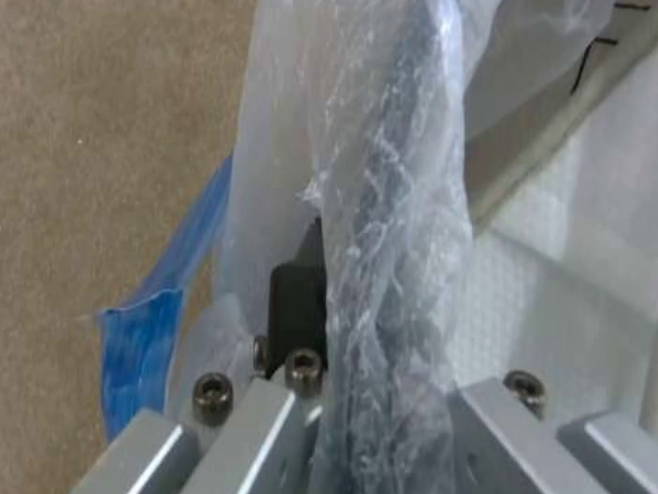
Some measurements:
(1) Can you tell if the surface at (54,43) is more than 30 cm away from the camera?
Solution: yes
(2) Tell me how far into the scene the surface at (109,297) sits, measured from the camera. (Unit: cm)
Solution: 41 cm
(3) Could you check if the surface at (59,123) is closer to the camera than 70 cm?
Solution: yes
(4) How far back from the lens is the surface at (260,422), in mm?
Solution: 83 mm
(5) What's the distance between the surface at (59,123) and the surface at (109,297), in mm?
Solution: 140 mm
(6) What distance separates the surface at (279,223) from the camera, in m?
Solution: 0.15 m
